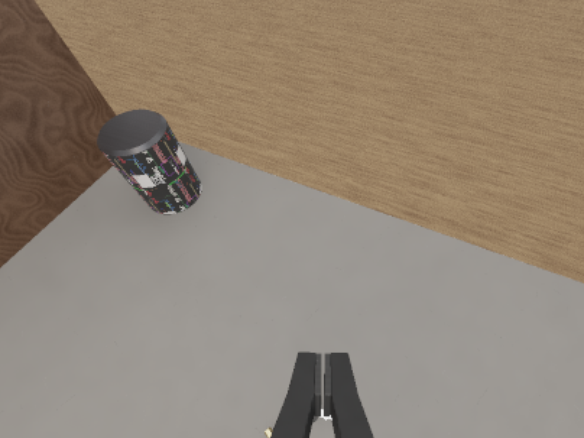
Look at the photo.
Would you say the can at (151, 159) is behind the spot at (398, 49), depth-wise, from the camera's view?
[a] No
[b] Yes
[a] No
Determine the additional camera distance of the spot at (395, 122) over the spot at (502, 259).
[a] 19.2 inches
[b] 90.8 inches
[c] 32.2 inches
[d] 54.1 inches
[d] 54.1 inches
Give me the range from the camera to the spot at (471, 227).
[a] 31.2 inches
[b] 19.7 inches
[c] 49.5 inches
[c] 49.5 inches
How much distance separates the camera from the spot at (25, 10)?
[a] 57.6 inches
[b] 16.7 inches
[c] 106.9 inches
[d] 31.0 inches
[b] 16.7 inches
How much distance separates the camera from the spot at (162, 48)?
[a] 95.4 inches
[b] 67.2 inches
[a] 95.4 inches
